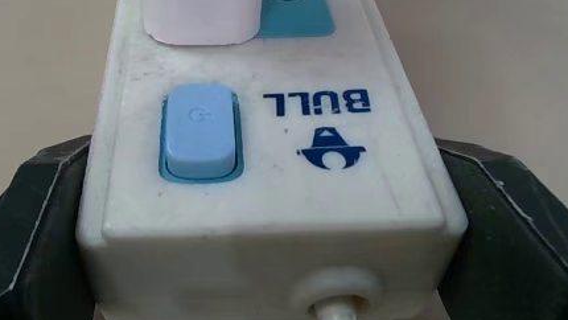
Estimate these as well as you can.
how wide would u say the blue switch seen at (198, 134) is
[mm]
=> 12 mm.
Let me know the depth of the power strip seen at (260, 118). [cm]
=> 8.4 cm.
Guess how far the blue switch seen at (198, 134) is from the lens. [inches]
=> 3.1 in.
